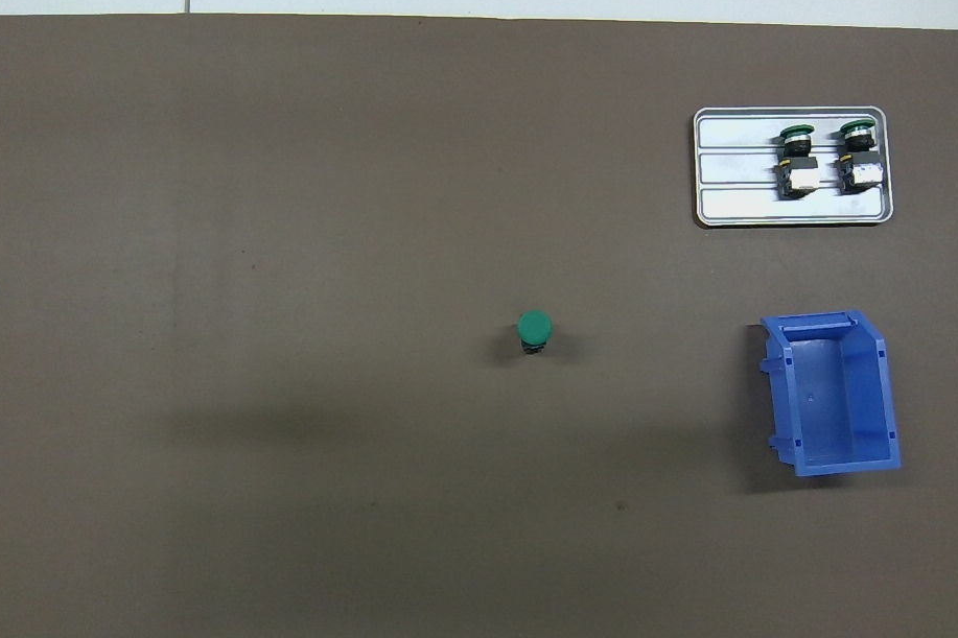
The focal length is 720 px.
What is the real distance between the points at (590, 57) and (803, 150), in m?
0.281
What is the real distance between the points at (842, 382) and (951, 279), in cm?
18.9
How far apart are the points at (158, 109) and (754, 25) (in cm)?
74.3
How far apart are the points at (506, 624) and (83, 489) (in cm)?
51.5
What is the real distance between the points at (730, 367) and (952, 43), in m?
0.494
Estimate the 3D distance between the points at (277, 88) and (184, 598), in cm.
61.6
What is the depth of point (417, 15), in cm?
88.4
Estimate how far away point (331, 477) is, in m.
0.843
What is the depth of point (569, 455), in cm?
84.5
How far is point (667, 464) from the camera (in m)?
0.841
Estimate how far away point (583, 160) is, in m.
0.879
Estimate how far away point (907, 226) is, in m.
0.875
